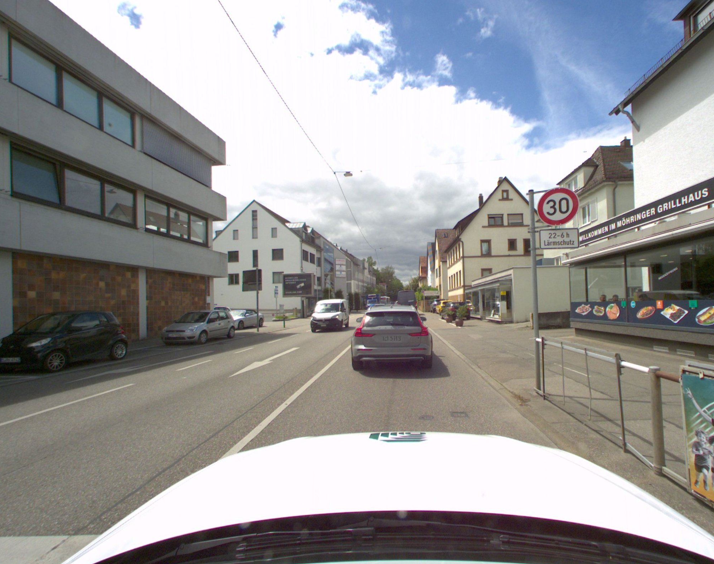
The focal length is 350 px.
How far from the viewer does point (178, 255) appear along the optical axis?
19.1 metres

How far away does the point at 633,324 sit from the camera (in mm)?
8606

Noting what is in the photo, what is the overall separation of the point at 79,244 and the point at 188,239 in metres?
6.89

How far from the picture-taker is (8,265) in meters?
12.5

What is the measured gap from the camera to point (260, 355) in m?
10.9

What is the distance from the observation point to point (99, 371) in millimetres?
9843

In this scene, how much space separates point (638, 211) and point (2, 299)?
62.7 feet

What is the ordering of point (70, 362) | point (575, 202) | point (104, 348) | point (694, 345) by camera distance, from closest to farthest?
point (575, 202)
point (694, 345)
point (70, 362)
point (104, 348)

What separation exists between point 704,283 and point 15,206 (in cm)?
2370

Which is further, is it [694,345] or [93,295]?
[93,295]

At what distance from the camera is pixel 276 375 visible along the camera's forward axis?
7649 millimetres

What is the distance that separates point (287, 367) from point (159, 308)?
12.8 meters

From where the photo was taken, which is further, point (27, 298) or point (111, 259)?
point (111, 259)

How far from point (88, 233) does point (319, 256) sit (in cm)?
4489

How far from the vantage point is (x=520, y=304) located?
59.9ft

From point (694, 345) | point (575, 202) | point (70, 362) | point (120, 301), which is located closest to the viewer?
point (575, 202)

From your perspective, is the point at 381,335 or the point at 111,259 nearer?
the point at 381,335

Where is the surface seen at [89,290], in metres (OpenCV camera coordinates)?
(-10.51, 0.39, 15.06)

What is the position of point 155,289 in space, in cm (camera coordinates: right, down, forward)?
(-978, 42, 1830)

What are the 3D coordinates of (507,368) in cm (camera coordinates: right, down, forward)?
(332, 187, 718)

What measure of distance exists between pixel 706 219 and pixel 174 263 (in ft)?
67.1

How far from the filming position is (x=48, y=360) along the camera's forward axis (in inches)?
378

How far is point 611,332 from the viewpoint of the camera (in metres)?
9.76
